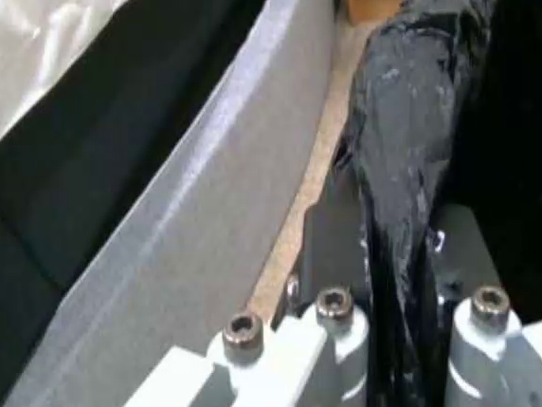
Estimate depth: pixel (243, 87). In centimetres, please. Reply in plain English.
Measured from the camera, pixel (243, 87) is 59.2 cm away.

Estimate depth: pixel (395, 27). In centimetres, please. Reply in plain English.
Measured from the camera, pixel (395, 27) is 12.3 cm away.

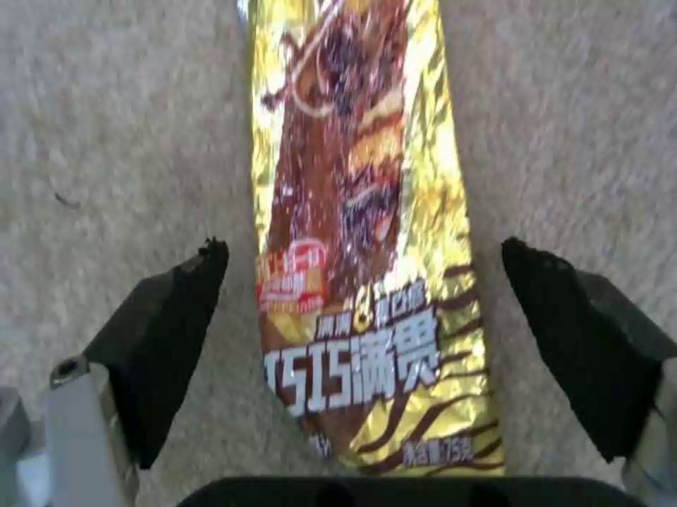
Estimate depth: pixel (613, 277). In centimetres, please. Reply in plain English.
Measured from the camera, pixel (613, 277) is 11.3 cm away.

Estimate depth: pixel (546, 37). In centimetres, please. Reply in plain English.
Measured from the camera, pixel (546, 37) is 12.1 cm away.

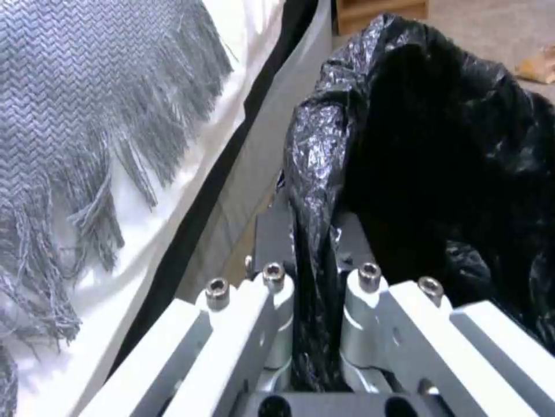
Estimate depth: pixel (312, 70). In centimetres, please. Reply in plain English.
Measured from the camera, pixel (312, 70) is 100.6 cm away.

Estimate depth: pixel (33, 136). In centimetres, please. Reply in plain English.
Measured from the camera, pixel (33, 136) is 23.7 cm away.

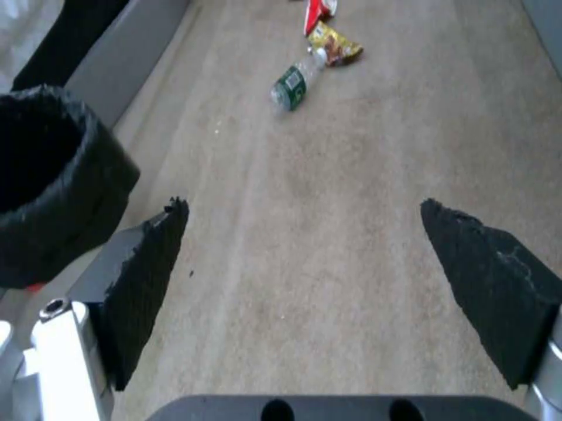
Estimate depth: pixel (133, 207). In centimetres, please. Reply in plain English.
Measured from the camera, pixel (133, 207) is 77.1 cm away.

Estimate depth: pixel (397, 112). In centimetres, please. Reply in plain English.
Measured from the camera, pixel (397, 112) is 57.4 cm away.

